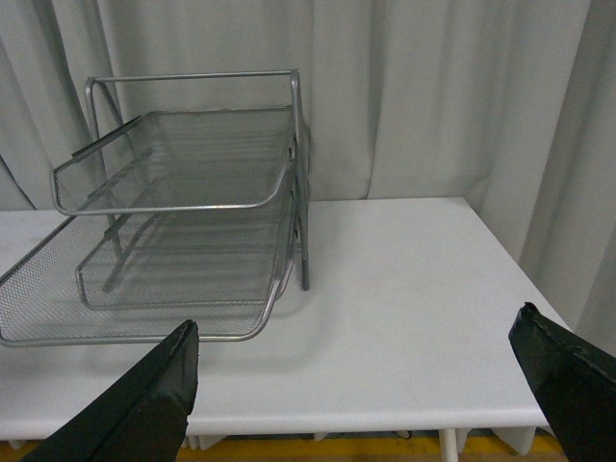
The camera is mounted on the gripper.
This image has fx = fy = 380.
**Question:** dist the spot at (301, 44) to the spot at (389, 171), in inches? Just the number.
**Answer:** 10.8

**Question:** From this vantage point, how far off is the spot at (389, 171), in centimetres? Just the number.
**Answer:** 72.7

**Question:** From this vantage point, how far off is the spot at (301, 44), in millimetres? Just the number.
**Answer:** 598

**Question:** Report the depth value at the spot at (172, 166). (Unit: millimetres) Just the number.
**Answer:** 685

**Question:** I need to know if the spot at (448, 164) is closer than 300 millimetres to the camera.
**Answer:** No.

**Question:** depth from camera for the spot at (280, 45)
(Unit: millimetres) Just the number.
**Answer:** 598

